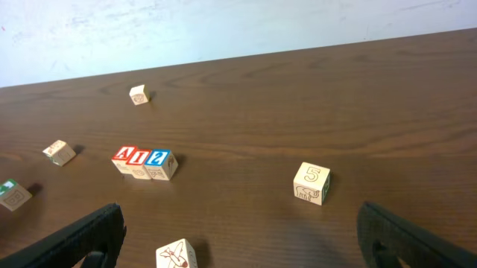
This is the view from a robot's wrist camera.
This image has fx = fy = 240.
What forward advance puts the fingertips level with the red-faced cube at column 135, row 164?
=> 20.7 centimeters.
Is the red-faced cube at column 135, row 164 to the gripper's left or to its right?
=> Left.
